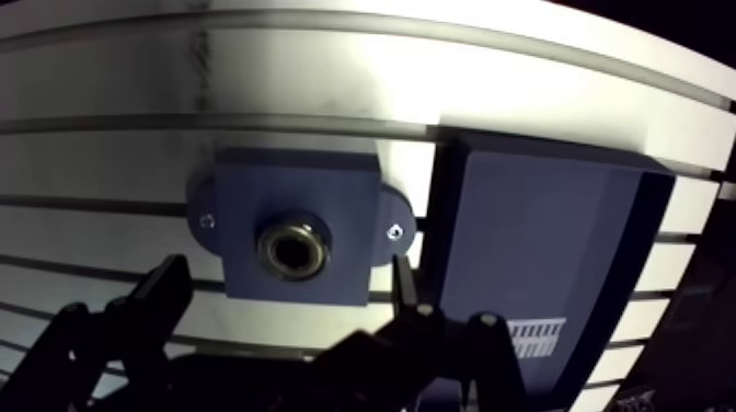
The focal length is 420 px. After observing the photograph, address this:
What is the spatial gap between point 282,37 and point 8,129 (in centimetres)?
18.6

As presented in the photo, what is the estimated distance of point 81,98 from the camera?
17.9 cm

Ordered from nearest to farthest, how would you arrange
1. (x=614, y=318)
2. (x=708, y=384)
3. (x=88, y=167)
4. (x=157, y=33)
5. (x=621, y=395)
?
(x=157, y=33)
(x=88, y=167)
(x=614, y=318)
(x=621, y=395)
(x=708, y=384)

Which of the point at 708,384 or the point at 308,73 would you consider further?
the point at 708,384

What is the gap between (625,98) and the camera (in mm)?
190

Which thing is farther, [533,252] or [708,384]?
[708,384]

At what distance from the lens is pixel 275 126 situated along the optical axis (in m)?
0.20

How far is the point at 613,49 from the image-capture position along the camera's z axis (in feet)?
0.58

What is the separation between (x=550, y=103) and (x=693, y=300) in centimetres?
214.5

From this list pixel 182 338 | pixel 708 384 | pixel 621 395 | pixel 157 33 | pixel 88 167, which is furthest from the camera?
pixel 708 384

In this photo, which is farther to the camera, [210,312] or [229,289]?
[210,312]

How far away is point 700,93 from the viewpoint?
0.636 feet

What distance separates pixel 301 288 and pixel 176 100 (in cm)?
11.3

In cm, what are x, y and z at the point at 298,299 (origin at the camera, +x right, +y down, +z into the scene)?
(-3.3, 4.2, 21.1)

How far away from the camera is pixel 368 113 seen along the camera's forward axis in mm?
193

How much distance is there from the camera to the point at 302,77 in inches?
7.23

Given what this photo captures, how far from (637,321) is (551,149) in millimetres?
188

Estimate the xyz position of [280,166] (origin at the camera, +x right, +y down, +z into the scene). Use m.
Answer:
(-0.036, -0.022, 0.181)

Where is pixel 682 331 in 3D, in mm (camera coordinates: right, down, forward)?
(1690, 604, 1687)

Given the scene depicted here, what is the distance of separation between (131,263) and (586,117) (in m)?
0.27

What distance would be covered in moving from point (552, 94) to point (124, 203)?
241 mm

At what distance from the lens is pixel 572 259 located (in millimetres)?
230

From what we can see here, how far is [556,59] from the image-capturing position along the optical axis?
18.4 cm
